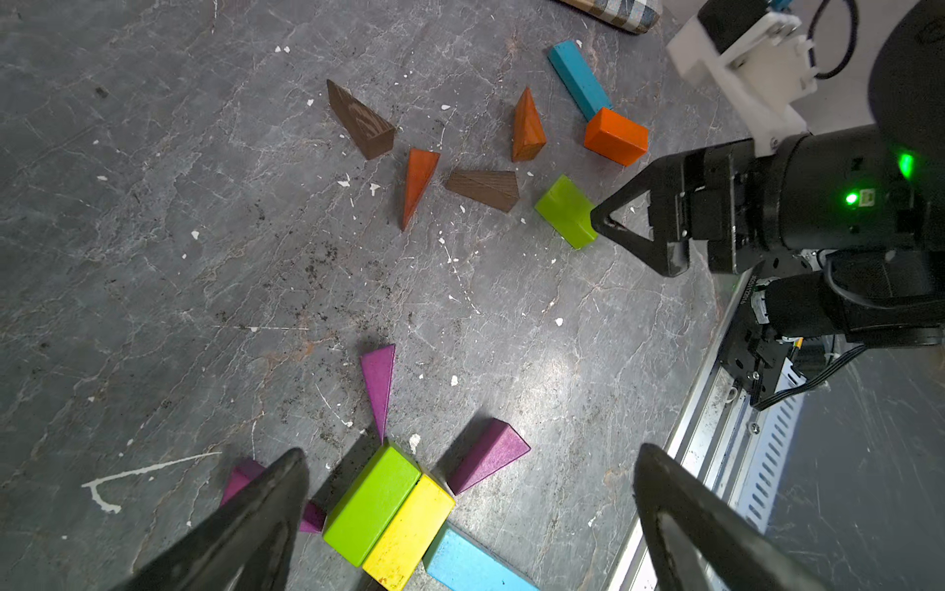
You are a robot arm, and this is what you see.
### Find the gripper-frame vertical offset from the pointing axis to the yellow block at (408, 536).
down: 14.3 centimeters

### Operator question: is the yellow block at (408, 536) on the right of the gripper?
no

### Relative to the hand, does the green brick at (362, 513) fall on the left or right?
left

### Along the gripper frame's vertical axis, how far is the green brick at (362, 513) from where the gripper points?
down: 12.6 centimeters

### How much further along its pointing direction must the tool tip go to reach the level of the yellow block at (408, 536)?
5.7 centimeters

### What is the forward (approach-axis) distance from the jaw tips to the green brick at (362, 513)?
6.0 centimeters

